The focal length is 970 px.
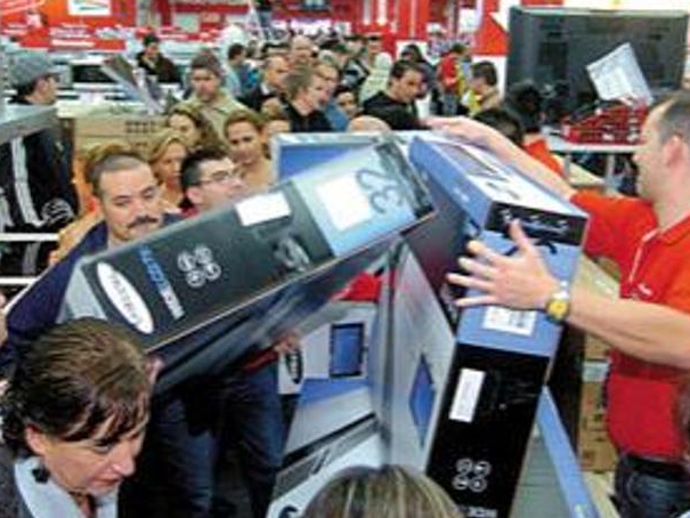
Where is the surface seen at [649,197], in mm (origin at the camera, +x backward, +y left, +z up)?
(-2354, -750, 150)

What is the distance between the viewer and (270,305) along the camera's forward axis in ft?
6.00

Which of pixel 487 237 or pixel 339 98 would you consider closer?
pixel 487 237

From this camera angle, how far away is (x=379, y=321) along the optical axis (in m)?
2.69

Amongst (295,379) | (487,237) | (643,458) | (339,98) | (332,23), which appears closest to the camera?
(487,237)

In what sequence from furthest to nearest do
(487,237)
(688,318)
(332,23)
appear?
(332,23)
(688,318)
(487,237)

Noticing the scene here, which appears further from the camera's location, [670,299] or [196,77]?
[196,77]

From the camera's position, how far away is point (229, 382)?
10.3ft

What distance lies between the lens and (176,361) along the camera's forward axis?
1894 mm

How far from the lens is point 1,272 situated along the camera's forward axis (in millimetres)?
4370

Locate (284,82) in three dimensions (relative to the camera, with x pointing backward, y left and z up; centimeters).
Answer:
(-678, 42, 123)

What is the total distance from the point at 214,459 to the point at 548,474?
5.06 ft

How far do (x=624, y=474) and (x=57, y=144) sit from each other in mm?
3715

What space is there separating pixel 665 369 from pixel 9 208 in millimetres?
3663

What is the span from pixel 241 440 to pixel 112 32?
19159mm

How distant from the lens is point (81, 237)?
3.06 m

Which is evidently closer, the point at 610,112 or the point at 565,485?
the point at 565,485

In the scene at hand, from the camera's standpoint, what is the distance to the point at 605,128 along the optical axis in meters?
6.13

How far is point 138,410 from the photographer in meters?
1.72

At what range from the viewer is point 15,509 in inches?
45.0

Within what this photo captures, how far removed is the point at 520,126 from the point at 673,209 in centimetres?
200

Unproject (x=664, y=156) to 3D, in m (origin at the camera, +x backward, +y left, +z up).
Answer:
(-2.28, -0.76, 0.24)

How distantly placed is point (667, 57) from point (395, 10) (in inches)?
650
